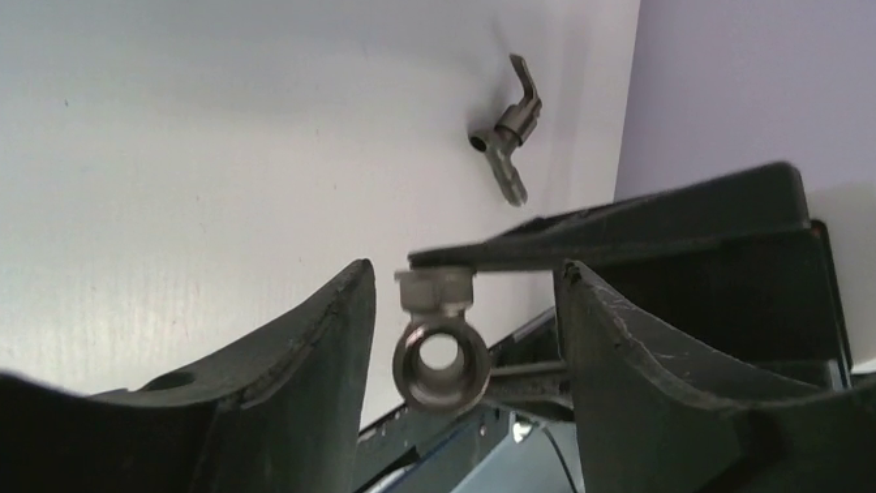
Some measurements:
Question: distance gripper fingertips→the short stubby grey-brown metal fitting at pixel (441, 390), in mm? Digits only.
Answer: 33

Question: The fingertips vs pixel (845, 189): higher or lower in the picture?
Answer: lower

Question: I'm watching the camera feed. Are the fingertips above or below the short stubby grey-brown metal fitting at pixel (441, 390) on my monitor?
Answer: above

